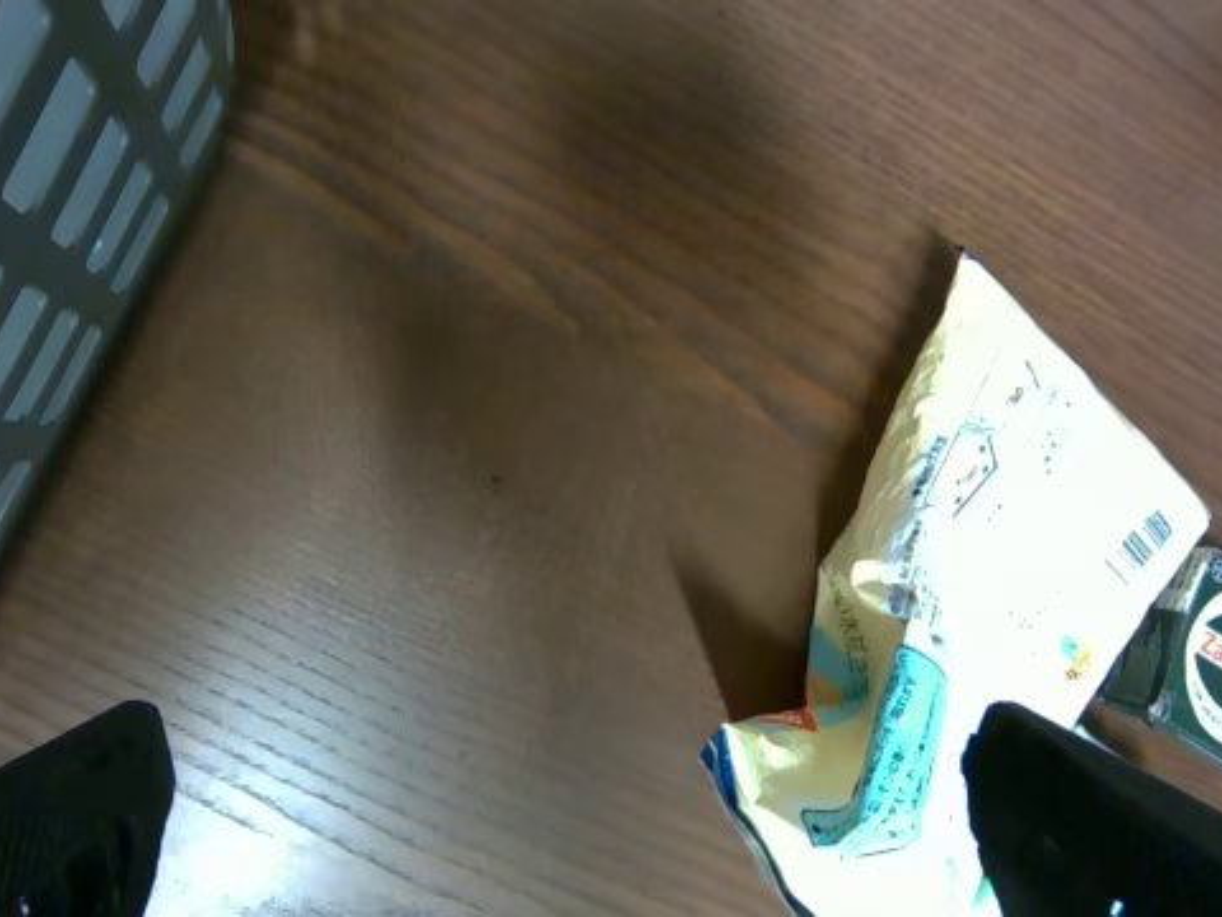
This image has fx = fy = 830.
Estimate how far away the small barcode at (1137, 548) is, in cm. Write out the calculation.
True size ≈ 2.4 cm
Edge pixels: (1115, 571), (1166, 520)
Size in pixels = √((1166 - 1115)² + (571 - 520)²) = 72 px
Distance = focal length · true size / size in pixels = 830 · 2.4 / 72 = 27.7 cm
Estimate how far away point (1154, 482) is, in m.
0.26
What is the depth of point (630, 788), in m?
0.27
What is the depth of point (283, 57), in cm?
26.4
